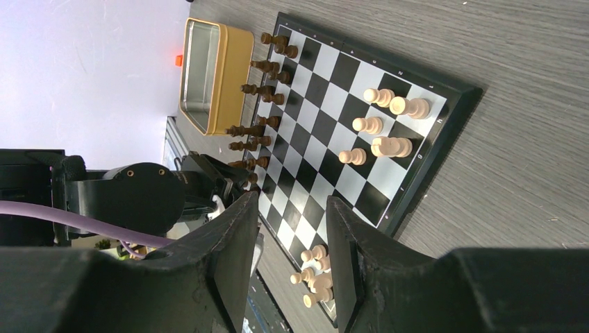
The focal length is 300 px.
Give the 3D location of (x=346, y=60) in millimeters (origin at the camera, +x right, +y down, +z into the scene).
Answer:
(51, -108, 304)

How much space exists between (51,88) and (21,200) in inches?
27.44

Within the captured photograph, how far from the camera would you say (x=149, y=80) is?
0.844 metres

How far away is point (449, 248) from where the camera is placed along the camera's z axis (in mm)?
244

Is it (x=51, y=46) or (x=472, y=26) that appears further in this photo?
(x=51, y=46)

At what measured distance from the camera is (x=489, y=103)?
0.215 meters

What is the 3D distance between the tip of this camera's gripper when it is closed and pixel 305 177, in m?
0.216

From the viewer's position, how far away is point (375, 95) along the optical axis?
0.248 m

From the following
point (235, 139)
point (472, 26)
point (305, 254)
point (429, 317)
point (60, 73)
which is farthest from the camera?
point (60, 73)

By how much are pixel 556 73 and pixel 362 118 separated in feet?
0.427

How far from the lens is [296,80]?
1.219ft

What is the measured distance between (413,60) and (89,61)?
80.8 cm

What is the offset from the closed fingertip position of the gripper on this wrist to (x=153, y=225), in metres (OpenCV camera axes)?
(-0.100, 0.025, 0.066)

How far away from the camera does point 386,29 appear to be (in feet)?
0.923

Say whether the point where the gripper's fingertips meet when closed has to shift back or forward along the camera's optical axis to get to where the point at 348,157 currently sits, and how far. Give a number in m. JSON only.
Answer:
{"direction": "forward", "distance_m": 0.126}

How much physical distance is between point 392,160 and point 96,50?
2.637ft

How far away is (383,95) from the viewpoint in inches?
10.02

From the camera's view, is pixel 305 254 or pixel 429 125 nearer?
pixel 429 125

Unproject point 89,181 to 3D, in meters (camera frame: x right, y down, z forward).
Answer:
(-0.134, 0.009, 0.193)

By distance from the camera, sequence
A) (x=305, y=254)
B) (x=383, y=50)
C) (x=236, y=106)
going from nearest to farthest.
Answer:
1. (x=383, y=50)
2. (x=305, y=254)
3. (x=236, y=106)

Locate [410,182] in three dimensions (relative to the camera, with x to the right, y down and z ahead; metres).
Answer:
(0.096, 0.012, 0.252)

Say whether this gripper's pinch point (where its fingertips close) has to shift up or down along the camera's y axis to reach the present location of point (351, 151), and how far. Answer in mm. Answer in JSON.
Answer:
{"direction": "up", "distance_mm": 31}

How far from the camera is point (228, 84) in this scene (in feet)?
1.614

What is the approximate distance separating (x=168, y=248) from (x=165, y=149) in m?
0.967

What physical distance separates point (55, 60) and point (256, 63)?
63.6 centimetres

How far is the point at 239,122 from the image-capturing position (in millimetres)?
532

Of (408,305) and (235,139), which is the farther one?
(235,139)
